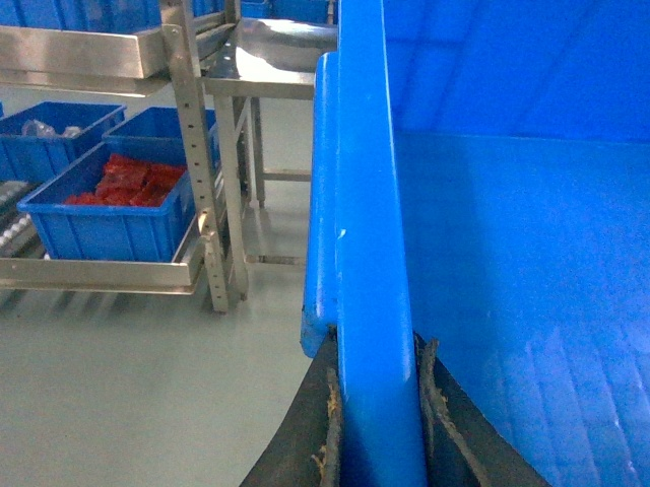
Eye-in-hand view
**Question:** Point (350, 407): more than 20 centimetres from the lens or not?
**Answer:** No.

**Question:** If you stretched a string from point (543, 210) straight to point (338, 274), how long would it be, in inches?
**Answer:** 10.0 inches.

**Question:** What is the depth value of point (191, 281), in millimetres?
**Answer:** 1080 millimetres.

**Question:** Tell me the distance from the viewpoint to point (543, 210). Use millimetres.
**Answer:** 292 millimetres.

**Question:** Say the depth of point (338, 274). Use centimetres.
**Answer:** 8.9 centimetres.

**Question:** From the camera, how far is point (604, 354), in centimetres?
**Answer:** 24.6 centimetres.

